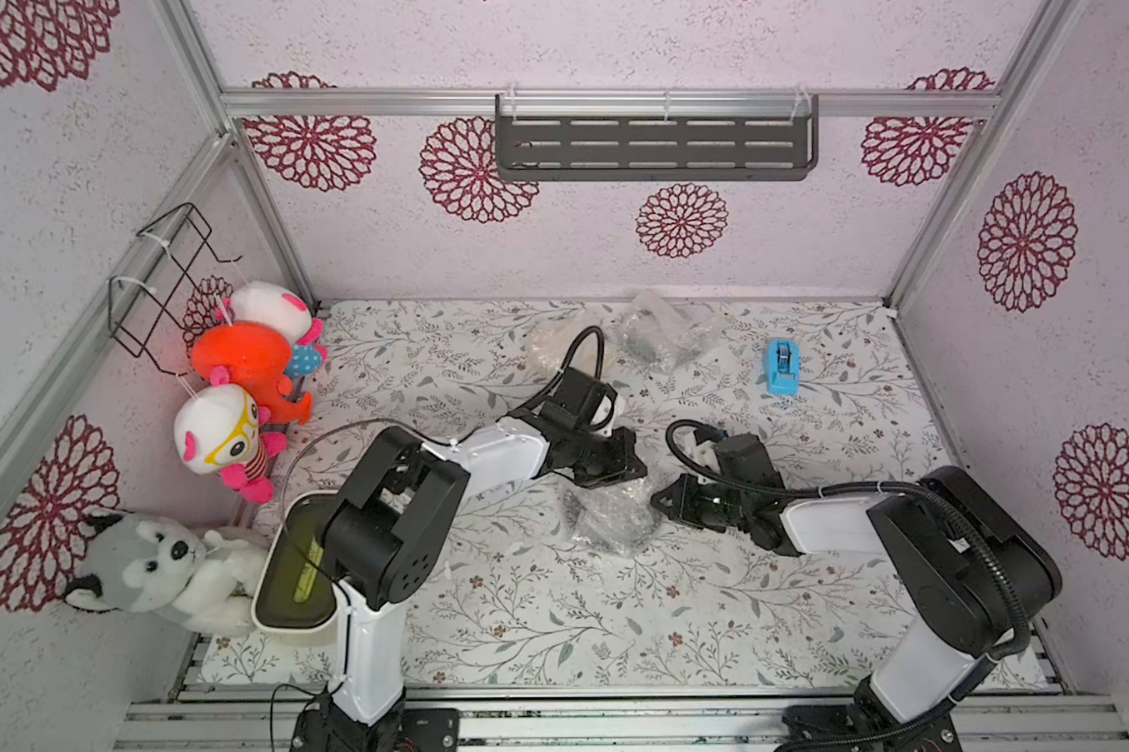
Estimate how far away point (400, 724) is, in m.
0.680
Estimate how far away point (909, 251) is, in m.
1.192
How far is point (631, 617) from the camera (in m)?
0.857
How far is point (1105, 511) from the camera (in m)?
0.802
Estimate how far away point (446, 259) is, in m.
1.208
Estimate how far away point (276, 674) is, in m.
0.806
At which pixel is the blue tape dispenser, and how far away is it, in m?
(783, 358), 1.098 m
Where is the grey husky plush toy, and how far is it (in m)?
(208, 583), 0.779 m
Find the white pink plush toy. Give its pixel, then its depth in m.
(277, 306), 0.963 m
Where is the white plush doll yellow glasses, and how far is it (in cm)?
(217, 430), 81.6 cm
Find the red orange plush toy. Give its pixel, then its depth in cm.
(249, 356), 90.4 cm
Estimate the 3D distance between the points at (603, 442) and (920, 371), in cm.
72.2
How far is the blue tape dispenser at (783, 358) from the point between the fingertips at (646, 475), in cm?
35.5
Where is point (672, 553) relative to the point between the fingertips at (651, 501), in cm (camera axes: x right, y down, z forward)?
2.7, 6.8, -3.7
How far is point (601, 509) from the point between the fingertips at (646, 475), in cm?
8.8
